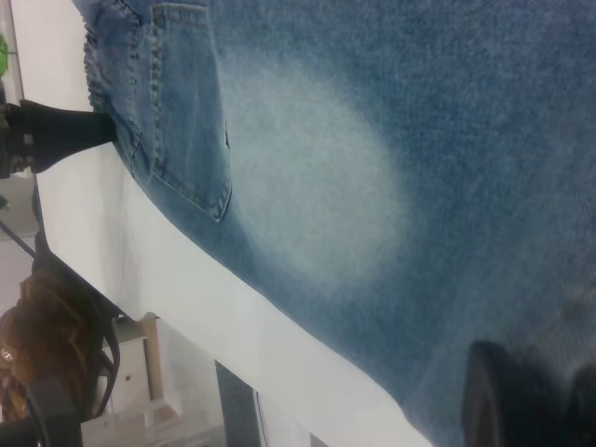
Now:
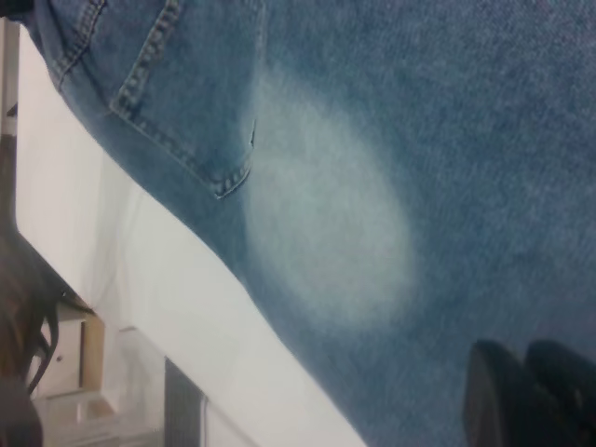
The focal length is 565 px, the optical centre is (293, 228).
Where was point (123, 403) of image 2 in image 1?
[183, 405]
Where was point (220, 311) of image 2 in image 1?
[212, 279]
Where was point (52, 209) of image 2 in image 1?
[72, 223]
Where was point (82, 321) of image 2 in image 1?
[143, 339]
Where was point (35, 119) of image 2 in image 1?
hidden
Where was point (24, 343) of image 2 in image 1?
[87, 363]
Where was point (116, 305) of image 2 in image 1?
[134, 298]
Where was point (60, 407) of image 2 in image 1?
[127, 418]
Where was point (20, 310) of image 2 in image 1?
[79, 334]
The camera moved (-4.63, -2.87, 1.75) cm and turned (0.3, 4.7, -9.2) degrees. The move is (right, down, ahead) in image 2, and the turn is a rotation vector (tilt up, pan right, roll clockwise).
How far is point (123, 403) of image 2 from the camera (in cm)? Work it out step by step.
Same point in image 1: (183, 405)
Lens distortion: small
Corrected for the turn = (183, 405) rotated by (-0.3, -4.7, 9.2) degrees = (106, 388)
Parallax in x = 106 - 123 = -17 px
Pixels from centre = 106 - 293 = -187 px
Depth = (focal length * move right - pixels from centre * move ahead) / parallax = (565 * (-4.63) - (-187) * 1.75) / (-17) = (-2615.95 - (-327.25)) / (-17) = -2288.7 / (-17) = 134.6 cm
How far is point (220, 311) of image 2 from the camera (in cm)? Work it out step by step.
Same point in image 1: (212, 279)
Lens distortion: small
Corrected for the turn = (212, 279) rotated by (-0.3, -4.7, 9.2) degrees = (157, 265)
Parallax in x = 157 - 220 = -63 px
Pixels from centre = 157 - 293 = -136 px
Depth = (focal length * move right - pixels from centre * move ahead) / parallax = (565 * (-4.63) - (-136) * 1.75) / (-63) = (-2615.95 - (-238)) / (-63) = -2377.95 / (-63) = 37.7 cm
